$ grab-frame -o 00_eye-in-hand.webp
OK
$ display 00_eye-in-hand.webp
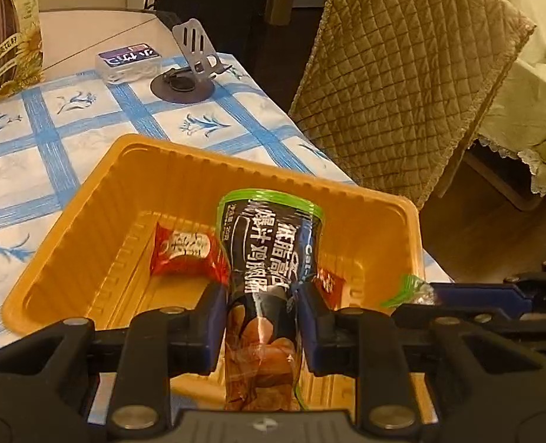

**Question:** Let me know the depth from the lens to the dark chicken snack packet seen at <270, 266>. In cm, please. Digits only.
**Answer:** 15.0

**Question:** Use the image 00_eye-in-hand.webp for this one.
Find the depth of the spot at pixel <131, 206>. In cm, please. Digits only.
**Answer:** 38.1

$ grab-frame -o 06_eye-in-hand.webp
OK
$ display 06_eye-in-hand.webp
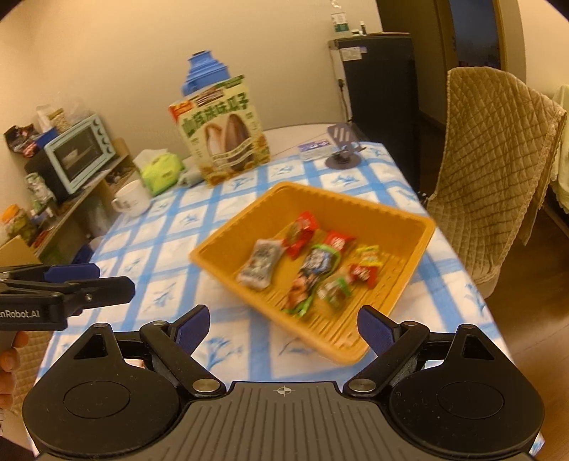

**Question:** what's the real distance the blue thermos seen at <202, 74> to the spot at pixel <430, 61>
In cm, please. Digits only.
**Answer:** 257.4

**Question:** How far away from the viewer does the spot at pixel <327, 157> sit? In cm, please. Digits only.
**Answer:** 62.8

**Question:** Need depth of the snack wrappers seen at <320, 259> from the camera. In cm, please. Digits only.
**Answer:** 36.0

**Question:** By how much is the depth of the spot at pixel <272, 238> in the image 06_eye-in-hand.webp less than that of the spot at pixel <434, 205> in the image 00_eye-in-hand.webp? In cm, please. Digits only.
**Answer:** 125.7

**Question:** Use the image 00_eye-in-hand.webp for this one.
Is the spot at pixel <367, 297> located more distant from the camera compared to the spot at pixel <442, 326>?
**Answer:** yes

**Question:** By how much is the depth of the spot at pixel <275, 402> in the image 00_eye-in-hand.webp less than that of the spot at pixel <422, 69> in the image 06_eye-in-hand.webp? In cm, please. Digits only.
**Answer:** 196.8

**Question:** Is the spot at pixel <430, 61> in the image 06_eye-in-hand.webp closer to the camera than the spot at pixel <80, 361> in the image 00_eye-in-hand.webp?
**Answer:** no

